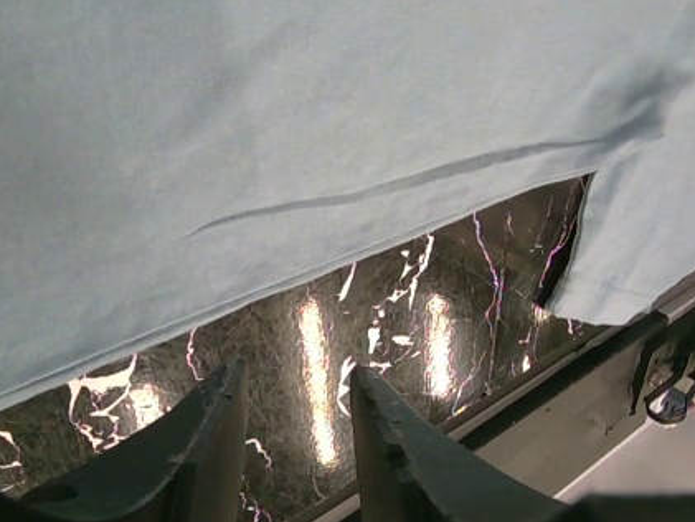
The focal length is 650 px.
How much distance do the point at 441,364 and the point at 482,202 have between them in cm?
9.1

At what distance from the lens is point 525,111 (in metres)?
0.294

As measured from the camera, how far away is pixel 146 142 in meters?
0.190

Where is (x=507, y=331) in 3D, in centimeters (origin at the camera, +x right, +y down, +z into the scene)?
(9.0, 4.0, 36.8)

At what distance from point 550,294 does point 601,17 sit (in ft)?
0.500

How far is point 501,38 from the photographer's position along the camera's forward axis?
0.871 ft

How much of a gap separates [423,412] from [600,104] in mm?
179

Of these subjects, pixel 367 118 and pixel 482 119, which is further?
pixel 482 119

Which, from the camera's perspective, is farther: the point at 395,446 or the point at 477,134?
the point at 477,134

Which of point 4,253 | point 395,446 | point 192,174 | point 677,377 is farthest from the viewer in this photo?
point 677,377

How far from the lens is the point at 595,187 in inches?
13.93

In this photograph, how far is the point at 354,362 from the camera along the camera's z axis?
0.294 metres

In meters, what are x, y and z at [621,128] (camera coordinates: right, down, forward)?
(0.137, -0.066, 0.334)

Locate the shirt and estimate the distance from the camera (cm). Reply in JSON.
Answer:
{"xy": [189, 90], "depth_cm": 19.2}

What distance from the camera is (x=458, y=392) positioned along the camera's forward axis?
1.189 feet

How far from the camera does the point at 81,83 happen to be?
172 millimetres

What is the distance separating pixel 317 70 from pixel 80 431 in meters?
0.148

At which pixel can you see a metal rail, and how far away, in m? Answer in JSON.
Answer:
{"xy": [634, 370], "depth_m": 0.507}

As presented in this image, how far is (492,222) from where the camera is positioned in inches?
12.43
